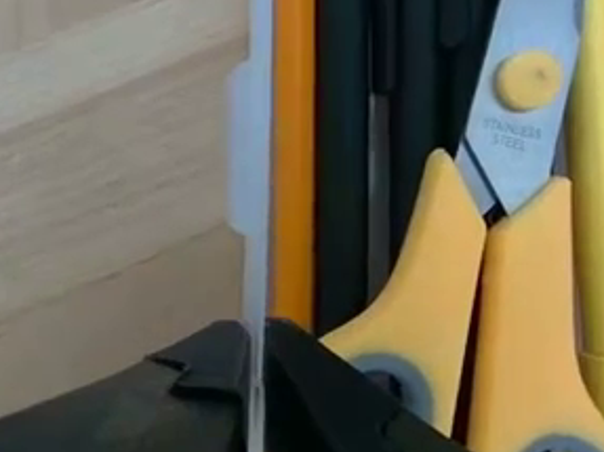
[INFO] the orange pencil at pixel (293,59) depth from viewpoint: 0.12 meters
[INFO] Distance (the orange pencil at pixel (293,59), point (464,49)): 0.03 meters
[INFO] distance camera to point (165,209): 0.12 meters
